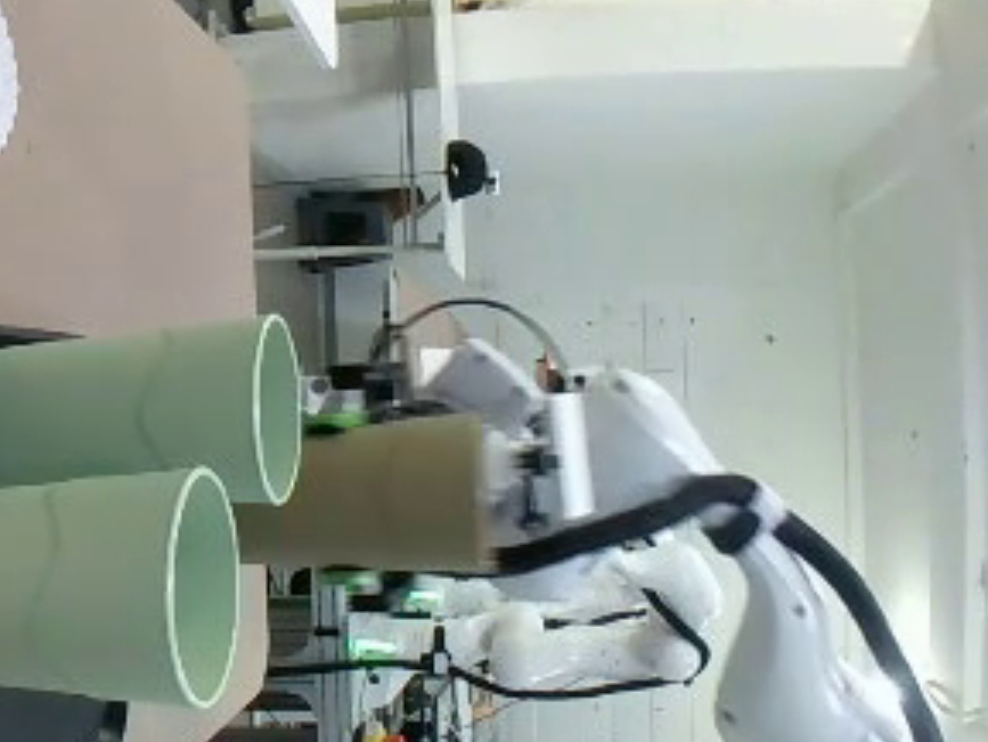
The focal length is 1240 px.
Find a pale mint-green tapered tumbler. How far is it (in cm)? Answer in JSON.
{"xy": [90, 589], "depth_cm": 40.7}
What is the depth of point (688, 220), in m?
4.954
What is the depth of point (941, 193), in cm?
398.6
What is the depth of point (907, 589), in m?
4.569
